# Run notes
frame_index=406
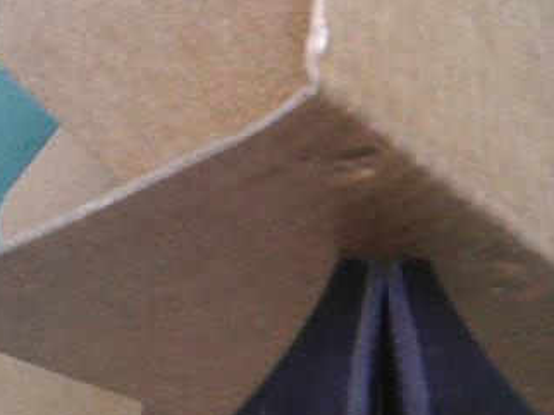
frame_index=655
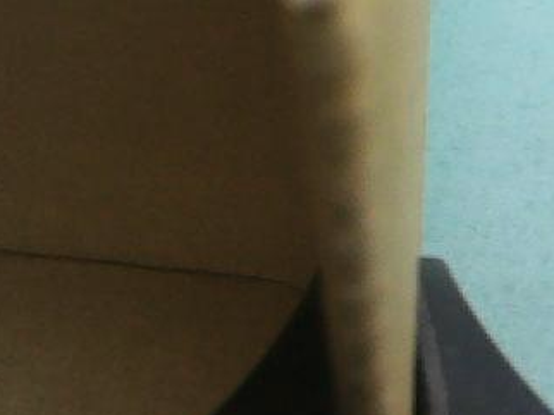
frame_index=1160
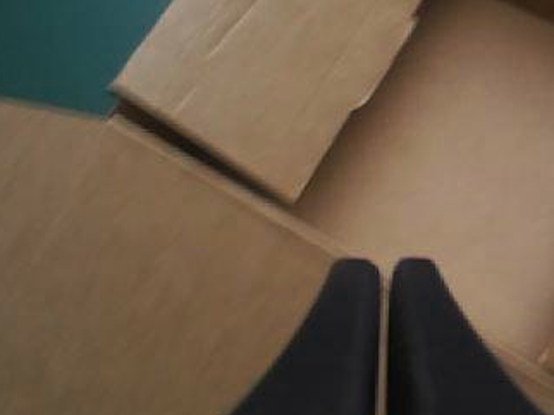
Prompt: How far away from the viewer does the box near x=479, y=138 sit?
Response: Roughly 0.436 m

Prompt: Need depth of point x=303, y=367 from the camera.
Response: Roughly 0.091 m

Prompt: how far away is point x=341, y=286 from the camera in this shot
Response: Roughly 0.109 m

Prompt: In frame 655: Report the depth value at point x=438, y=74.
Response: Roughly 0.266 m

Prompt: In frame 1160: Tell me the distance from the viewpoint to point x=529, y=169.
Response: Roughly 0.426 m

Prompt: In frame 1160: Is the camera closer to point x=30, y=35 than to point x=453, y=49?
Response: Nope

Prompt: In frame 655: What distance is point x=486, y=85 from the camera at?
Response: Roughly 0.261 m

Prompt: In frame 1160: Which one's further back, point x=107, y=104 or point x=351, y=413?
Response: Point x=107, y=104

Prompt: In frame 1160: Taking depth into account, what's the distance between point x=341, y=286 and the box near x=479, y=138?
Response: Roughly 0.344 m

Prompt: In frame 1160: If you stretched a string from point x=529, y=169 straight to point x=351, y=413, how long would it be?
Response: Roughly 0.366 m

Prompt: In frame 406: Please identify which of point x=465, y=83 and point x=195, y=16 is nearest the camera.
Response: Point x=465, y=83

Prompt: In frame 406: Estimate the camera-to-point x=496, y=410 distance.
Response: Roughly 0.082 m

